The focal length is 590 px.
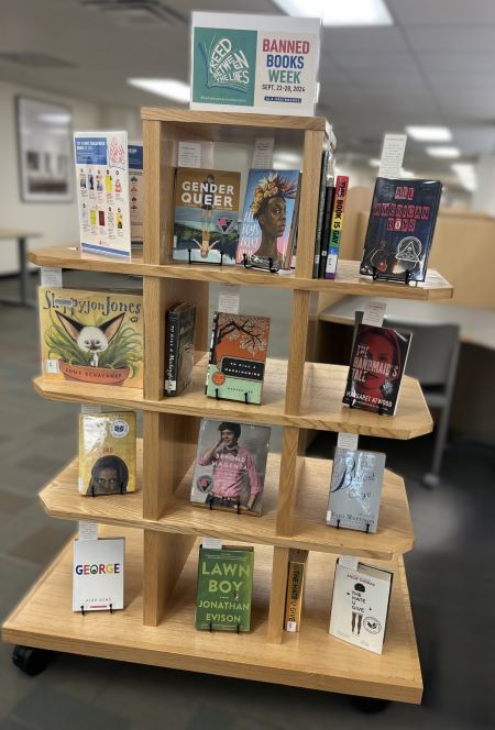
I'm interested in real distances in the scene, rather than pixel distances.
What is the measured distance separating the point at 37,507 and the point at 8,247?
626 centimetres

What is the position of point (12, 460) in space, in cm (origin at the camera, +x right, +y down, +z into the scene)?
(-118, 48, 299)

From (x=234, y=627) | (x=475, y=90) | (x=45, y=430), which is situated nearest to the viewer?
(x=234, y=627)

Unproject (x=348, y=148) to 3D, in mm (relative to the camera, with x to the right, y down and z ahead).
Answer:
(2135, -4585, 12570)

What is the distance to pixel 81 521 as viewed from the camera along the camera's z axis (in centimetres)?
170

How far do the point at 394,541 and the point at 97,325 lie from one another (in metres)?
1.00

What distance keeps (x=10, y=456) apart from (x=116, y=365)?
1.69 metres

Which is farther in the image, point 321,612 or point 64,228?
point 64,228

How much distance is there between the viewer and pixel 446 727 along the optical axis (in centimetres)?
163

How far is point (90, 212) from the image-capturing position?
154 centimetres

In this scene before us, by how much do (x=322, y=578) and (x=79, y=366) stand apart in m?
1.08

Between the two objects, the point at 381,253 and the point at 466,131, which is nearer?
the point at 381,253

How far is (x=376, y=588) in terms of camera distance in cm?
167

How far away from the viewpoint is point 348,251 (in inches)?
114

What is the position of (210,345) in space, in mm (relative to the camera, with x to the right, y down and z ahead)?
(-98, -51, 1584)

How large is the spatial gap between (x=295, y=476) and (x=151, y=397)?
441 millimetres

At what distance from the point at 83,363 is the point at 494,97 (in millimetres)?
5798

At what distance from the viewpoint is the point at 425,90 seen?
19.1 feet

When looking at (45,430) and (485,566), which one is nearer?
(485,566)

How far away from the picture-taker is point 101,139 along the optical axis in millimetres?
1455

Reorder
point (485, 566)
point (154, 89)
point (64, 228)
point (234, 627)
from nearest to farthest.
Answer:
point (234, 627) < point (485, 566) < point (154, 89) < point (64, 228)

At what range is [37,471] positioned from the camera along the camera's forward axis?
2896 mm

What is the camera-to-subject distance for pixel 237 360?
1.57m
